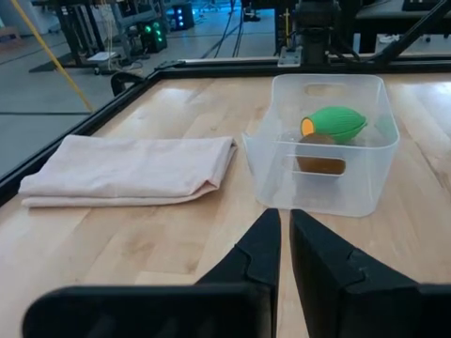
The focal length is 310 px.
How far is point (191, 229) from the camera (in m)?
0.294
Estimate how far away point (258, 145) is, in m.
0.270
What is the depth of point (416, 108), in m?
0.486
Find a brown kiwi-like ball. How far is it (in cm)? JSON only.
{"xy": [313, 164], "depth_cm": 26.5}
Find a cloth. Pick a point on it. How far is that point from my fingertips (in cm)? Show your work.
Where the fingertips would meet: pixel (286, 225), depth ≈ 11.0 cm
Cloth: pixel (101, 172), depth ≈ 36.0 cm
Ahead = object depth - fingertip depth = 36.0 - 11.0 = 25.0 cm
Right of the fingertips ≈ -19.6 cm
Down from the fingertips ≈ -1.9 cm
Distance = sqrt(ahead^2 + right^2 + down^2) = sqrt(25.0^2 + (-19.6)^2 + (-1.9)^2) = 31.8 cm
